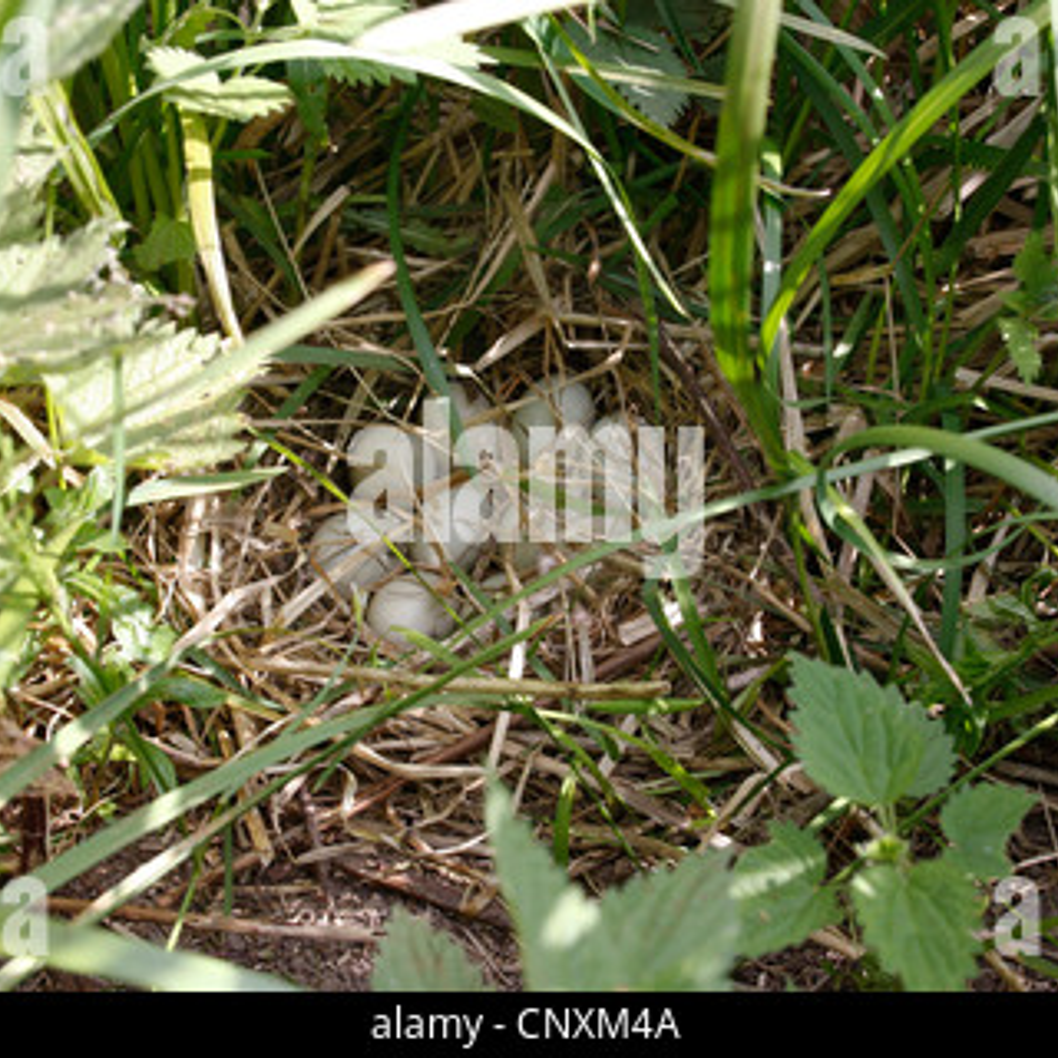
Jaw opening for the white egg near x=457, y=524 in centimeters? Round it.
Answer:
4
Measure the white egg near x=457, y=524 for me, longest side. In centimeters, please. Round it.
Answer:
5
Which is farther out, the white egg near x=457, y=524 or the broad leaf near x=616, y=924?
Answer:
white egg
Calculate the distance from the broad leaf near x=616, y=924 to the white egg near x=457, y=524. In centimeters, please. Round it.
Answer:
37
